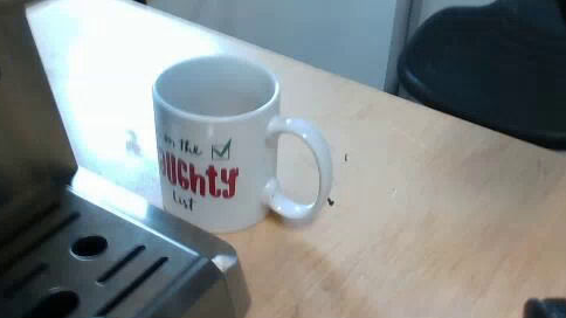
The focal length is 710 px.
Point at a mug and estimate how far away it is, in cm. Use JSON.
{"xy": [218, 144], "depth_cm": 42.7}
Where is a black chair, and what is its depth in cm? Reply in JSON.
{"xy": [516, 69], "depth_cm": 105.6}
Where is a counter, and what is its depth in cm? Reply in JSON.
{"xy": [422, 291], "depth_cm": 45.1}
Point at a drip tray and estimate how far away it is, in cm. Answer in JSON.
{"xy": [95, 268], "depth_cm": 36.6}
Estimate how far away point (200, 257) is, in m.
0.38
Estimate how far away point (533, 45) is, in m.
1.12
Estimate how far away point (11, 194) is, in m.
0.40
